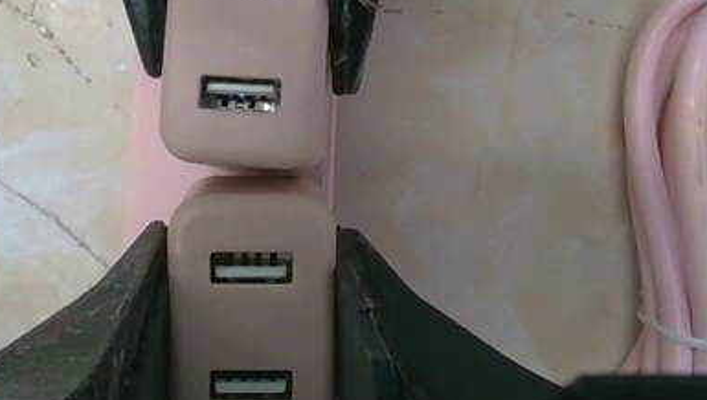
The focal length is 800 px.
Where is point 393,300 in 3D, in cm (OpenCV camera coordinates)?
(0.5, 1.3, 10.9)

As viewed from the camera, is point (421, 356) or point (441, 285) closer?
point (421, 356)

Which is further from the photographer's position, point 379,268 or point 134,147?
point 134,147

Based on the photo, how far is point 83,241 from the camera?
20.3 cm

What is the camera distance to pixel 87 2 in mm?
196

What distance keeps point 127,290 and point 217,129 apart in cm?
2.8

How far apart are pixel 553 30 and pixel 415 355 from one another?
14.2 centimetres

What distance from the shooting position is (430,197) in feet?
0.693

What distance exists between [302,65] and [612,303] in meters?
0.135

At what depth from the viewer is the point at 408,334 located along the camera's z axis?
3.78 inches

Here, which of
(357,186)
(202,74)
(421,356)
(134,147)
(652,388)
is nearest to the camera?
(652,388)

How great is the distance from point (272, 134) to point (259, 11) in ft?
0.062

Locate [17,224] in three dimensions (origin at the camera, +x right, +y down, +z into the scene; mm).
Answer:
(-87, 7, 201)

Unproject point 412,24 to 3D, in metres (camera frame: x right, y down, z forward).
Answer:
(0.015, -0.046, 0.206)

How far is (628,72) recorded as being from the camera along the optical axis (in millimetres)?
211

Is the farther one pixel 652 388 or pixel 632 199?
pixel 632 199

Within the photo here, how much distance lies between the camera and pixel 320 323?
4.76 inches

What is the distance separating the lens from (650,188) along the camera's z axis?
0.215 meters

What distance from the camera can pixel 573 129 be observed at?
213 mm

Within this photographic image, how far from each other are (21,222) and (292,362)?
11.3 cm

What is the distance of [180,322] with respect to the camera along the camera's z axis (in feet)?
0.389

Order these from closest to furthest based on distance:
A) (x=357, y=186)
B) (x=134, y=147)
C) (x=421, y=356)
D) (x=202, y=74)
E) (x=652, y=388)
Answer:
(x=652, y=388), (x=421, y=356), (x=202, y=74), (x=134, y=147), (x=357, y=186)
